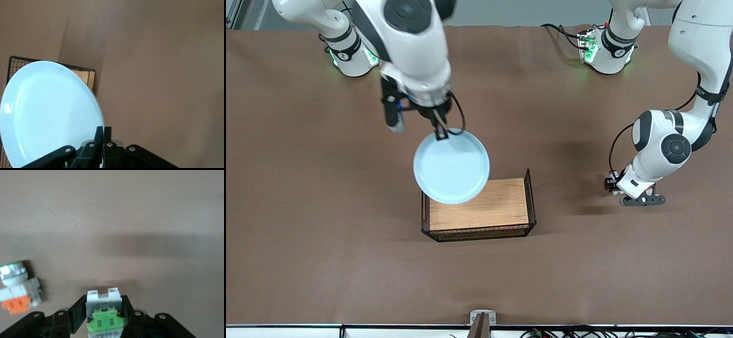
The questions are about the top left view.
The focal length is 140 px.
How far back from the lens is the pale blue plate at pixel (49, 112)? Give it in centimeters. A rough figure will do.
19 centimeters.
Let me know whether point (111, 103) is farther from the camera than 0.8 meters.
No.
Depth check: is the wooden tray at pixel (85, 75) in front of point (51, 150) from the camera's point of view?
No.
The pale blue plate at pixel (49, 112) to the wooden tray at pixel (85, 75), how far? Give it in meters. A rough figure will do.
0.20 meters.
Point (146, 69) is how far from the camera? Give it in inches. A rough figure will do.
21 inches.
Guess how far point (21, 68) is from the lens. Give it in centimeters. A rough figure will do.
18 centimeters.
